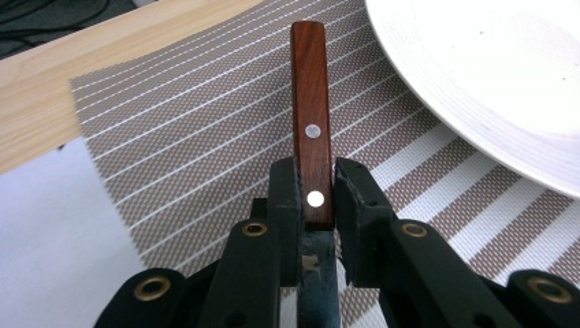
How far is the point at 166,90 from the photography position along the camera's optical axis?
0.514 ft

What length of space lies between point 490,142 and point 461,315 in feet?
0.289

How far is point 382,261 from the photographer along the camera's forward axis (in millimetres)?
76

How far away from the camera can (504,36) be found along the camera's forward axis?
0.577ft

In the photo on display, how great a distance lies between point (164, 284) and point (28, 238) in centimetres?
10.8

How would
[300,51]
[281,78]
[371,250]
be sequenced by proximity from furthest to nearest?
[281,78] > [300,51] > [371,250]

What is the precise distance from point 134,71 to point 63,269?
4.41 inches

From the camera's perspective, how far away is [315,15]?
183 mm

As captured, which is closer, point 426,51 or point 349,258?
point 349,258

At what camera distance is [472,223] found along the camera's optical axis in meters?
0.136

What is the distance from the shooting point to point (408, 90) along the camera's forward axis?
0.537 feet

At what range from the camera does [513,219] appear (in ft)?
0.451

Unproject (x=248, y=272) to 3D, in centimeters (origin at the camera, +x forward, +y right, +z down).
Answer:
(5.7, -0.8, 2.1)

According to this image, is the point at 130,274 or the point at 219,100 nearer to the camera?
the point at 130,274

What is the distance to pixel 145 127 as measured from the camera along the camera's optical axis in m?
0.146

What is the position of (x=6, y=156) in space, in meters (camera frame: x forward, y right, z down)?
(0.155, -0.150, -0.004)

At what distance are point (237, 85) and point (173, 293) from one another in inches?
4.82
